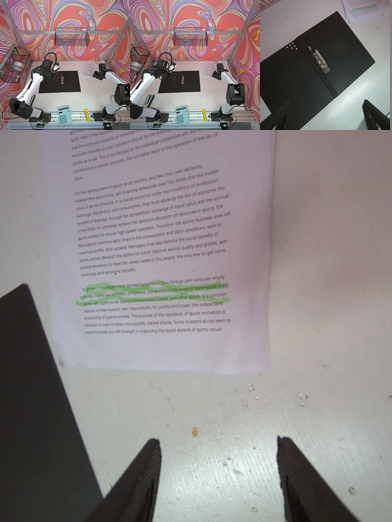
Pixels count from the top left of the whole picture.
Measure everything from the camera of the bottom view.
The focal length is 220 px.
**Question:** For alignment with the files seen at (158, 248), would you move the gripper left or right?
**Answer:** left

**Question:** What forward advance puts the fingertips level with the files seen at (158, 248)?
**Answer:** about 0.137 m

